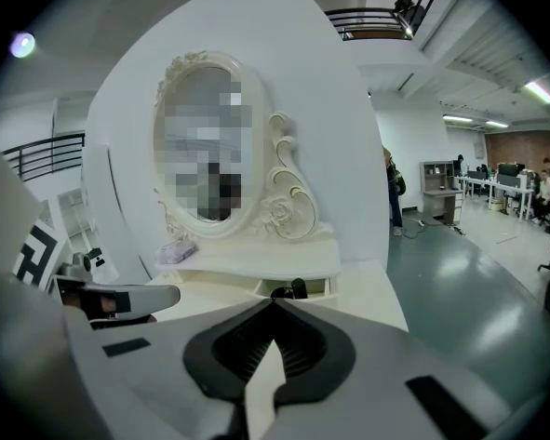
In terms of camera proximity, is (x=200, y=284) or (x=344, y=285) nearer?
(x=344, y=285)

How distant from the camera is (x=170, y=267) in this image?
1.428ft

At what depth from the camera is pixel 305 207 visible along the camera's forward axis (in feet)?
1.08

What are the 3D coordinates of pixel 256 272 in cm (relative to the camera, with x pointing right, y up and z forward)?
(-4.0, -11.0, 28.4)

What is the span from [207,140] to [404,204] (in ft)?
11.17

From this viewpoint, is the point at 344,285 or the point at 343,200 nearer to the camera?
the point at 344,285

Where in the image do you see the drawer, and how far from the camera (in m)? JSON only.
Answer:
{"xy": [294, 288], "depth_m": 0.222}

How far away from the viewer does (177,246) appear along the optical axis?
18.29 inches

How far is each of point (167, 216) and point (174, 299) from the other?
0.55 m

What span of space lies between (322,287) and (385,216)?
243 mm

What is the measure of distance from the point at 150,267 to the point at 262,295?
125.5 centimetres

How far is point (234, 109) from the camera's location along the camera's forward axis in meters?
0.35

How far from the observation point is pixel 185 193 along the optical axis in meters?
0.51

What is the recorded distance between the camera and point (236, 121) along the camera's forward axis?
1.180 feet

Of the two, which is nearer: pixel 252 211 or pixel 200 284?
pixel 252 211

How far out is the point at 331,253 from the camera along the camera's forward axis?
0.28m

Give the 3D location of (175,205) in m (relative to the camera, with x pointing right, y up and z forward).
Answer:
(-0.404, 0.065, 0.504)

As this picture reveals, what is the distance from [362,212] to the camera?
319mm
